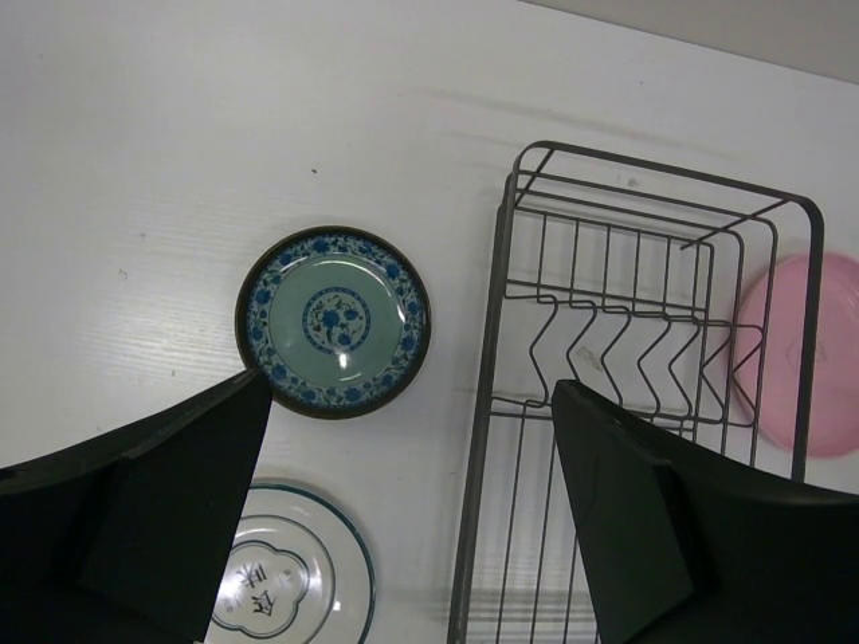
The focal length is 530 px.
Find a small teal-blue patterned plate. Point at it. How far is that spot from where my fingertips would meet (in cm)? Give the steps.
Where the fingertips would meet: at (407, 385), depth: about 14.9 cm
Small teal-blue patterned plate: at (332, 311), depth: about 42.2 cm
Forward = object depth - fingertip depth = 42.2 - 14.9 = 27.3 cm
Right of the fingertips: about -7.2 cm
Down from the fingertips: about -2.9 cm
Distance = sqrt(forward^2 + right^2 + down^2) = sqrt(27.3^2 + (-7.2)^2 + (-2.9)^2) = 28.4 cm
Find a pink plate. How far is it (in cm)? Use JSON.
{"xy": [834, 436], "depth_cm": 51.6}
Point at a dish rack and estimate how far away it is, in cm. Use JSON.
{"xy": [624, 255], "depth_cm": 48.1}
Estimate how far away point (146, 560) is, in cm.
8.8
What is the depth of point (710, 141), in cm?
50.3
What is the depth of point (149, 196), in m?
0.40
